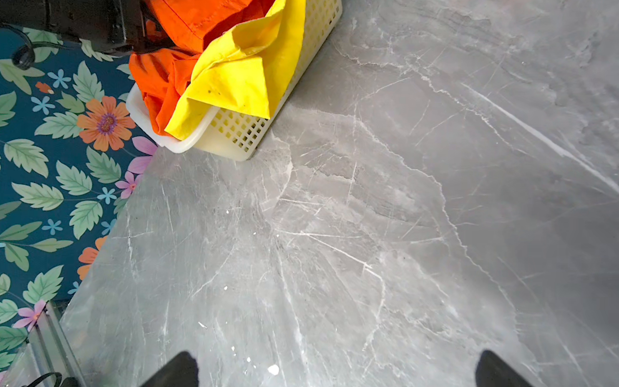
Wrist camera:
Operator: Estimate the camera's range to the point at (553, 163).
Options: 6.0 centimeters | 14.3 centimeters | 22.0 centimeters | 9.3 centimeters
Robot: 22.0 centimeters
Operator: Determine whether the point at (203, 29) is positioned farther from the camera than the point at (391, 380).
Options: No | Yes
Robot: Yes
Operator: So how far away from us is the point at (422, 25) in this picture?
Options: 15.3 centimeters | 35.7 centimeters | 23.4 centimeters | 54.6 centimeters
Robot: 35.7 centimeters
Operator: 63 centimeters: is the point at (351, 280) farther than that from the camera?
Options: No | Yes
Robot: No
Operator: Estimate how far from the lens the point at (467, 193) is.
Options: 40.8 centimeters | 24.9 centimeters | 15.2 centimeters | 9.3 centimeters
Robot: 24.9 centimeters
Operator: Could you estimate how far the point at (516, 196) is from the camera?
Options: 35.1 centimeters | 14.6 centimeters | 22.7 centimeters | 9.4 centimeters
Robot: 22.7 centimeters
Operator: How far is the point at (422, 25) away from the point at (351, 280)?
Options: 48.3 centimeters | 31.3 centimeters | 74.3 centimeters | 20.3 centimeters
Robot: 31.3 centimeters
